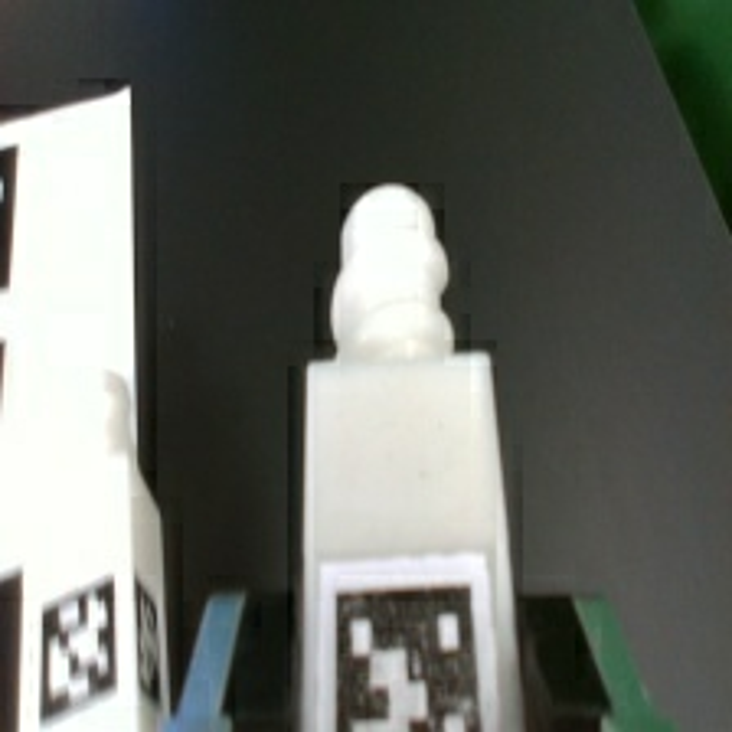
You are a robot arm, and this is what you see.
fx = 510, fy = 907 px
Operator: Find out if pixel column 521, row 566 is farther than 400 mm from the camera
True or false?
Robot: False
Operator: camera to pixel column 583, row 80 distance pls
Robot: It's 24.7 cm away.
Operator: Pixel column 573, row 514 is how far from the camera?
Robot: I'd say 18.6 cm.
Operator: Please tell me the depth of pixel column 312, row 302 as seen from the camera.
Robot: The camera is 21.0 cm from pixel column 312, row 302.
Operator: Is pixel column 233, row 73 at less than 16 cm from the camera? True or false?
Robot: False
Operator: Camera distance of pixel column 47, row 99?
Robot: The camera is 23.9 cm from pixel column 47, row 99.
